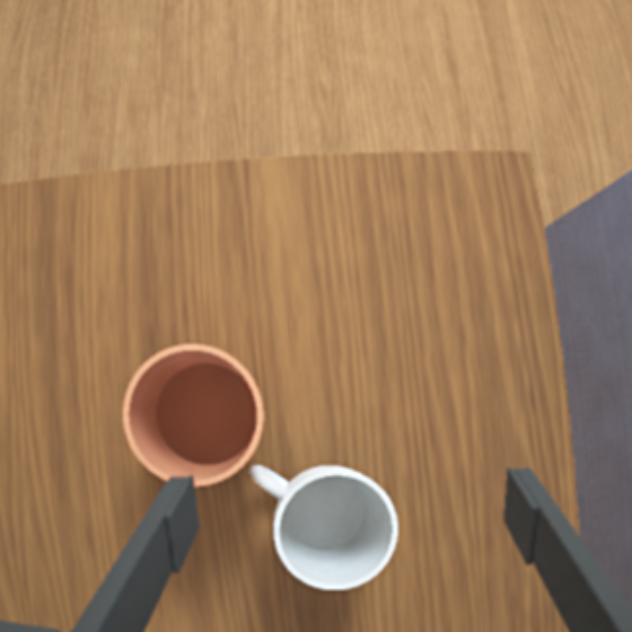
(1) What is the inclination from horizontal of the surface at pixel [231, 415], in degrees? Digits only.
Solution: 0
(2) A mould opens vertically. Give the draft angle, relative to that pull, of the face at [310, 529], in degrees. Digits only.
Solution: 90
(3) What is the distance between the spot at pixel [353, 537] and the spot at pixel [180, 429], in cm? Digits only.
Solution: 17
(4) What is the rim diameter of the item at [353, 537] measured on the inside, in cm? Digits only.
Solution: 8
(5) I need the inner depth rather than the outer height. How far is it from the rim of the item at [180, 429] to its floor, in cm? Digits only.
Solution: 11
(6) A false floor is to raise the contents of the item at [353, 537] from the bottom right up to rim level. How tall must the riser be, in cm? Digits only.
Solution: 9
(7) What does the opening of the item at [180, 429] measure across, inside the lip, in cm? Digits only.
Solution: 9
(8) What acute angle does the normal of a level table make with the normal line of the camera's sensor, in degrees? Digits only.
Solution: 10
